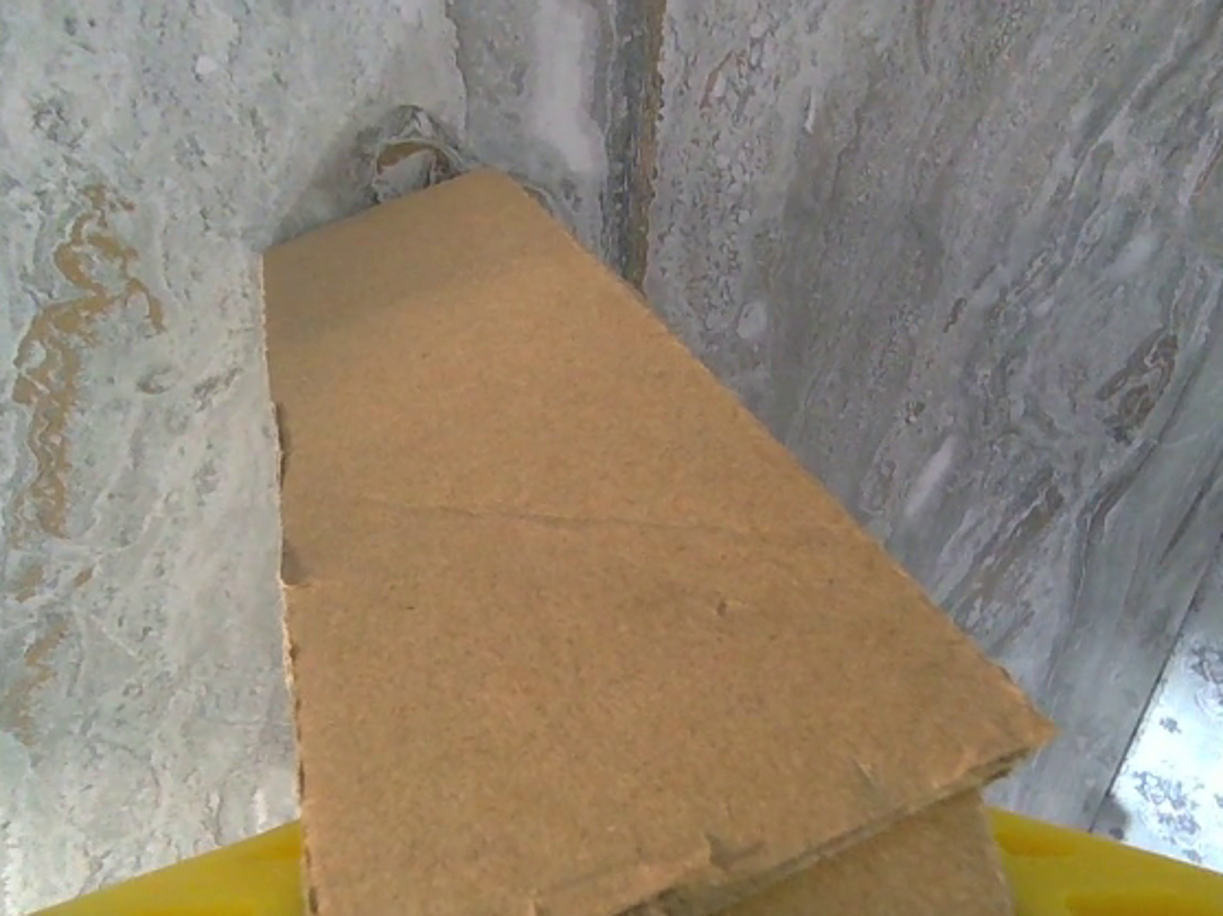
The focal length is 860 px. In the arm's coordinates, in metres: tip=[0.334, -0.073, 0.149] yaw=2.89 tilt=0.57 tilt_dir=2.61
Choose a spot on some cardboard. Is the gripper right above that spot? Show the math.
Cardboard: pixel (616, 680)
Spot straight below the gripper: (332, 393)
Error right in the picture ≈ -0.005 m, after correcting for the viewing angle (in raw pixels, the point is right of the landing spot)
Error up in the picture ≈ 0.029 m, after correcting for the viewing angle (in raw pixels, the point is below the landing spot)
Picture right, in the arm's axes = (cos(yaw), sin(yaw)) = (cos(2.89), sin(2.89)) = (-0.969, 0.249)
Picture up, in the arm's axes = (-sin(yaw), cos(yaw)) = (-0.249, -0.969)
Move = error right × picture right + error up × picture up = -0.005 × (-0.969, 0.249) + 0.029 × (-0.249, -0.969) = (-0.002, -0.029) m
Goal = tip + move = (0.334, -0.073) + (-0.002, -0.029) = (0.332, -0.102) m
Distance to move = √((-0.002)² + (-0.029)²) = 0.029 m
Lined up (within 0.02 m)? 0.029 ≥ 0.02, so no
